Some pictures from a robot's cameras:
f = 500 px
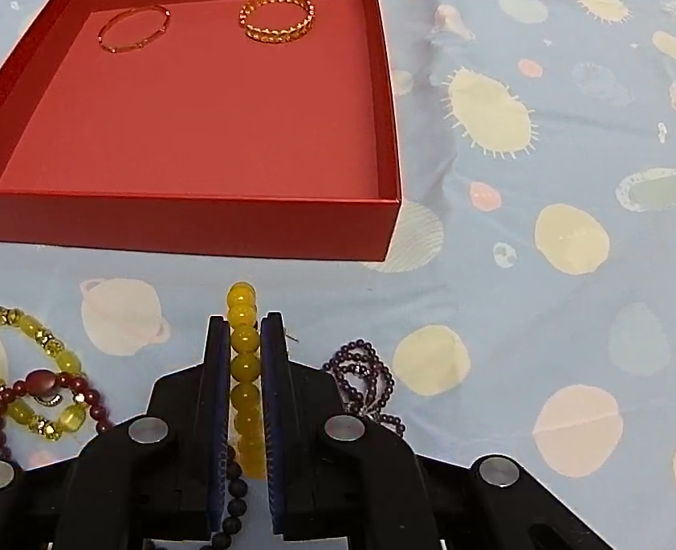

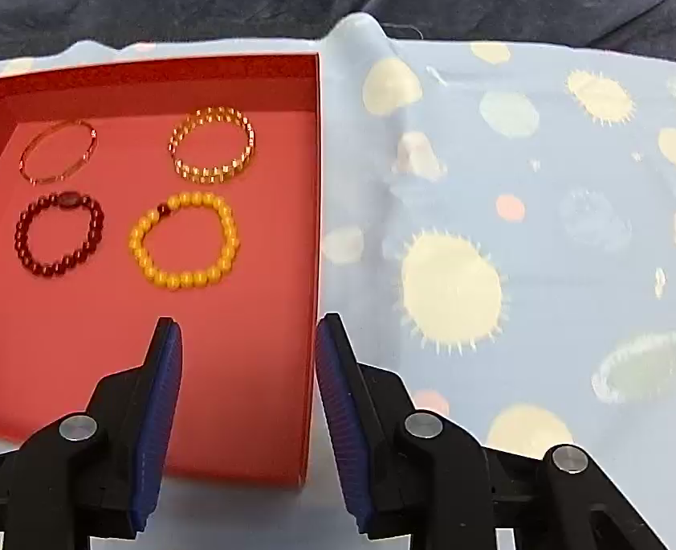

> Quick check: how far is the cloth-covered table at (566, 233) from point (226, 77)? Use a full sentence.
A string stretched from the cloth-covered table at (566, 233) to point (226, 77) would measure 23.6 centimeters.
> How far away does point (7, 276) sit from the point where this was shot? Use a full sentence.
Relative to the camera, point (7, 276) sits at a depth of 25.2 centimeters.
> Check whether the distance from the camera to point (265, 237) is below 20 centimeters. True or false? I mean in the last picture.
False
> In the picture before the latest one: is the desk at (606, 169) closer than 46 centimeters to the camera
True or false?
True
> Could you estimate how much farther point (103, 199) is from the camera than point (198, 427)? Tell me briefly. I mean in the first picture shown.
Relative to point (198, 427), point (103, 199) is further back by 11.6 centimeters.
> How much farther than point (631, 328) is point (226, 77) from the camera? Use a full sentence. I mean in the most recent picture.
Along the depth axis, point (226, 77) lies beyond point (631, 328) by 4.3 centimeters.
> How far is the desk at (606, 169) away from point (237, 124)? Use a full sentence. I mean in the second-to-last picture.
The estimated distance from point (237, 124) to the desk at (606, 169) is 23.4 centimeters.
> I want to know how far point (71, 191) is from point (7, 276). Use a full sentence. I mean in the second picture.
The actual distance between point (71, 191) and point (7, 276) is close to 7.0 centimeters.
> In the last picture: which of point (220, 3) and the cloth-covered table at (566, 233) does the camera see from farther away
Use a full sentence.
Between the cloth-covered table at (566, 233) and point (220, 3), the one that lies farther from the camera is point (220, 3).
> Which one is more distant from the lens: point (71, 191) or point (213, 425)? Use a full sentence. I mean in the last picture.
In terms of distance to the camera, between point (71, 191) and point (213, 425) the larger belongs to point (71, 191).
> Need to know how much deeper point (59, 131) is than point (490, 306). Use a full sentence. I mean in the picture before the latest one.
Point (59, 131) is more remote from the camera than point (490, 306) by 4.6 centimeters.
